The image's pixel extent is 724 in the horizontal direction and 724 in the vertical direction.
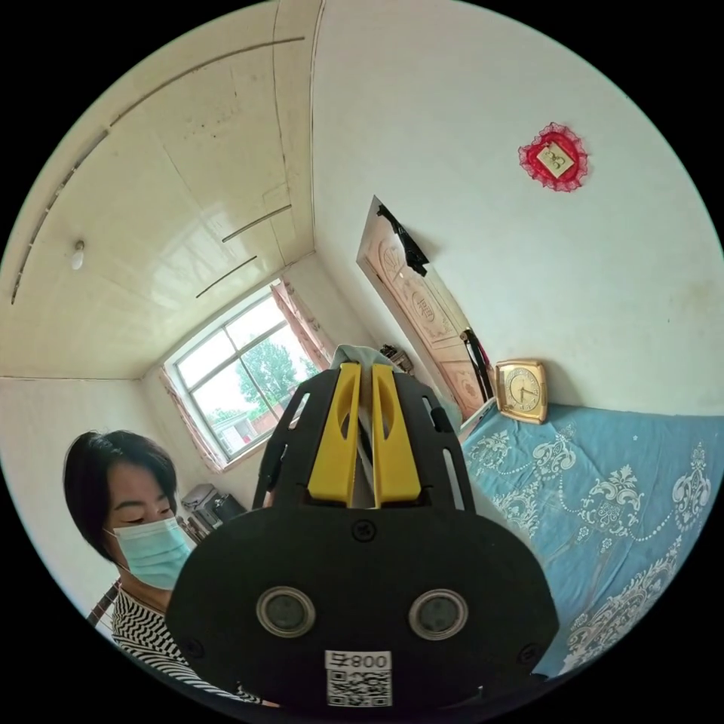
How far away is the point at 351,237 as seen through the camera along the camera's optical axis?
8.419 ft

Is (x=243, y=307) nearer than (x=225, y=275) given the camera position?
No

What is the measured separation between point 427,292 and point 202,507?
5528 mm

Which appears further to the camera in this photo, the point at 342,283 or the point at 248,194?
the point at 342,283

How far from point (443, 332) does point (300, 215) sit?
2.87m

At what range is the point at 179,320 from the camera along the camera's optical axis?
9.513ft

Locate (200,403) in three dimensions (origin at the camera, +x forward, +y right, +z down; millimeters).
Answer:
(3769, -3579, 772)

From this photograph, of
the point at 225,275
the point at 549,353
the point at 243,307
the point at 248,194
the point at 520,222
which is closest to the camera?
the point at 520,222

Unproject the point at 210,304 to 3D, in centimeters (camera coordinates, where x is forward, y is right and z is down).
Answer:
(328.4, -294.3, -120.9)

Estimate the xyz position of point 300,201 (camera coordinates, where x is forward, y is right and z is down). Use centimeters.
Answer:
(250.0, -96.4, -246.9)

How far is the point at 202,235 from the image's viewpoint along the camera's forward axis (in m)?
1.88

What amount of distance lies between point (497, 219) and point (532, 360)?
101.3 centimetres

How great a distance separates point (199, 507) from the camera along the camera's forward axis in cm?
301.8

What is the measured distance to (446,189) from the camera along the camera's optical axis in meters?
1.06

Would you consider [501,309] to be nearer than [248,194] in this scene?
Yes

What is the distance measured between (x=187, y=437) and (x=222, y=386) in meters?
1.42

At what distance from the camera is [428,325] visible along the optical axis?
262.0cm

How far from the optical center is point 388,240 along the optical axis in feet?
7.00

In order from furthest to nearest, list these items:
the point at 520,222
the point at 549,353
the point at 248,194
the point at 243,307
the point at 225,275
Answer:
the point at 243,307 > the point at 225,275 > the point at 248,194 > the point at 549,353 > the point at 520,222

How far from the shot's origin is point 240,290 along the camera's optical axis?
3684 millimetres

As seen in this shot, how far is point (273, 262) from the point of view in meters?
3.61

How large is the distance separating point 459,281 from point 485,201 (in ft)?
2.38

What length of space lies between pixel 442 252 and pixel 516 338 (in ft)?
2.96
